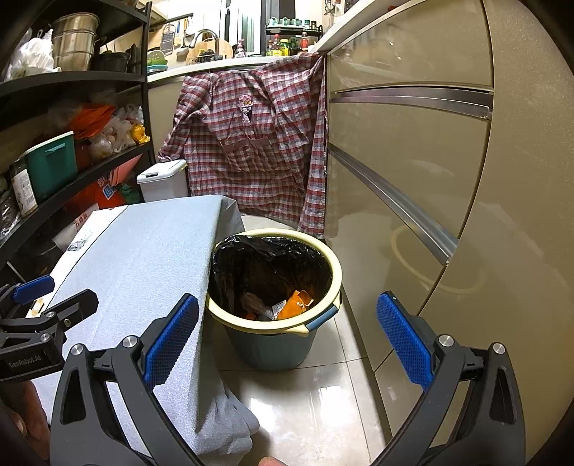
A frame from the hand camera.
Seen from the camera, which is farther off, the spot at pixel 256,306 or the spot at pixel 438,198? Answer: The spot at pixel 256,306, by depth.
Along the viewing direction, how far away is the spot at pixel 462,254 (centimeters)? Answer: Roughly 18.4cm.
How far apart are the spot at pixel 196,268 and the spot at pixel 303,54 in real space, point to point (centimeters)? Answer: Straight line: 79.5cm.
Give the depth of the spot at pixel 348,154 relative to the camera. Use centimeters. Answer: About 52.1cm.
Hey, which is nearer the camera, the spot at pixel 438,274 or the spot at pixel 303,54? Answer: That would be the spot at pixel 438,274.
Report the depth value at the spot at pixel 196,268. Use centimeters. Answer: About 37.0cm.
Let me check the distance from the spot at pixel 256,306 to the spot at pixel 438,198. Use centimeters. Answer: Looks like 50.3cm.
